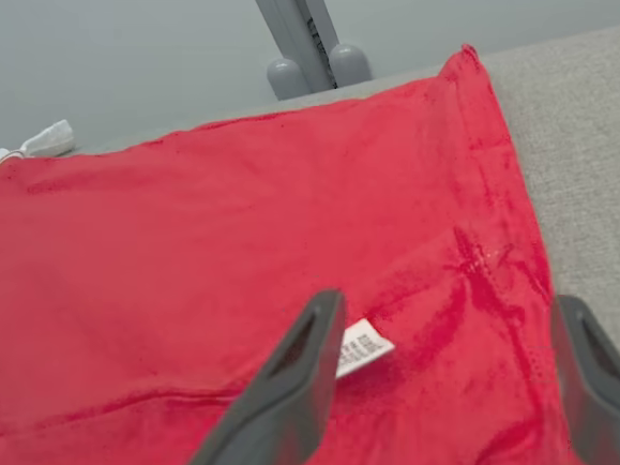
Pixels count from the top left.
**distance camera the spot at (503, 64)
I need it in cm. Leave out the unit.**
28.1

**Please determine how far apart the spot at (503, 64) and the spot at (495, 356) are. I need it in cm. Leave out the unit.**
19.4

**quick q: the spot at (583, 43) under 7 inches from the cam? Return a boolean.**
false

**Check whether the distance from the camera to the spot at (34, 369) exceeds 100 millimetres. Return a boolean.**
true

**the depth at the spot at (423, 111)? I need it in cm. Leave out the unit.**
25.4

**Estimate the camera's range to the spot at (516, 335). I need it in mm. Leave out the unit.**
149

